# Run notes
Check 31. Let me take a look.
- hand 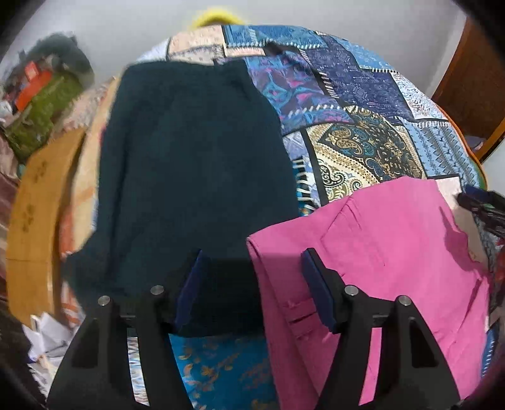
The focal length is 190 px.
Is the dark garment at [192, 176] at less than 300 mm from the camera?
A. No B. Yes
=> B
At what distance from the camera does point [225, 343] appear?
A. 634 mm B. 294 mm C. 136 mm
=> C
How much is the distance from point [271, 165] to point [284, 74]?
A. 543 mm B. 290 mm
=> B
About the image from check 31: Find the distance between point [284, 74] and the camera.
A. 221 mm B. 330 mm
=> B
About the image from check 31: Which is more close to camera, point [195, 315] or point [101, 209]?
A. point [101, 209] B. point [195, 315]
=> B
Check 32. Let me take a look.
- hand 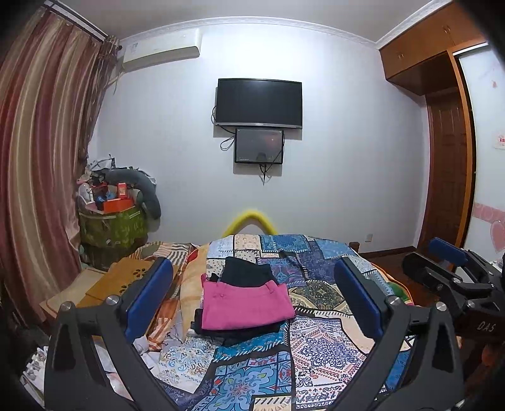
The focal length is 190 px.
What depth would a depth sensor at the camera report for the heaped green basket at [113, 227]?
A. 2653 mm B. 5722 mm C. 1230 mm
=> C
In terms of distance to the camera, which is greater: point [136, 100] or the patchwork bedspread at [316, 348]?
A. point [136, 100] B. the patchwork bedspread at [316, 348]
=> A
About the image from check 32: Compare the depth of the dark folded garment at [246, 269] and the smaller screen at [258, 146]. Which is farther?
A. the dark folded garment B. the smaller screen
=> B
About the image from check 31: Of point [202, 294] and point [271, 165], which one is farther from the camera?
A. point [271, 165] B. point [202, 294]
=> A
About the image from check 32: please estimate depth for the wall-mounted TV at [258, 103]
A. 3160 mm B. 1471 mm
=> B
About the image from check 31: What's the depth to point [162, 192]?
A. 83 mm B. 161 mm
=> B
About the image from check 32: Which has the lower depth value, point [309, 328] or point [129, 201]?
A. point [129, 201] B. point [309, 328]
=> B
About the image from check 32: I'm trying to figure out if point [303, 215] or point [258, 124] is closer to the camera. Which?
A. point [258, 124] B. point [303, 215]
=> A
